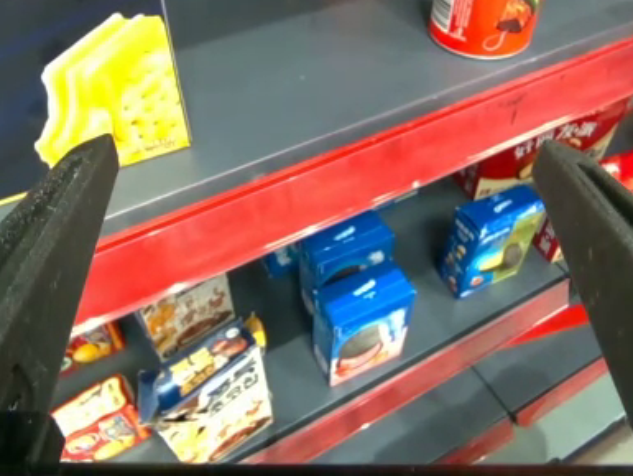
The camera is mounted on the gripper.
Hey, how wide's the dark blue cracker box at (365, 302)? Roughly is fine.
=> 0.11m
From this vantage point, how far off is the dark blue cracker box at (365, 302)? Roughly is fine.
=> 0.52m
